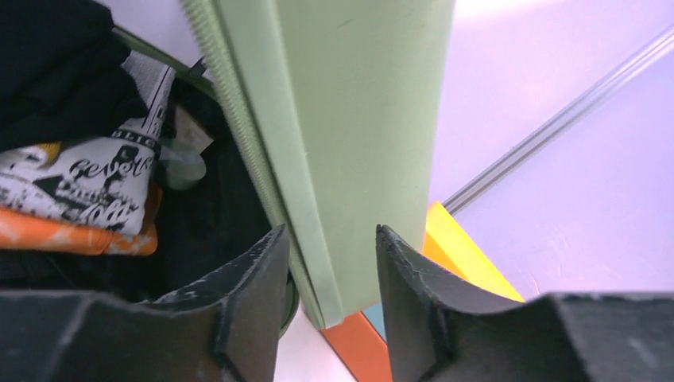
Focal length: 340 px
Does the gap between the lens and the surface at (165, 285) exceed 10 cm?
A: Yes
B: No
A
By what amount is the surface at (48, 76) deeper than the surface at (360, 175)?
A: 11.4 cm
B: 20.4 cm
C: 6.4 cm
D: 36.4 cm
A
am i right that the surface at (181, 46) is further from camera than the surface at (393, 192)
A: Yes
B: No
A
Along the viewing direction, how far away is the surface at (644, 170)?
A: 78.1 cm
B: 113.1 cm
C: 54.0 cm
C
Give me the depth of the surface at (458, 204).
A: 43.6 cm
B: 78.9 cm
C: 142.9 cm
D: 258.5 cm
B
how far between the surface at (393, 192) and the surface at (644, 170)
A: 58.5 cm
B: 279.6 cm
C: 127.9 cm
A
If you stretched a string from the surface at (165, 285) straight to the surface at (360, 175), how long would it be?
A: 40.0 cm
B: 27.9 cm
B
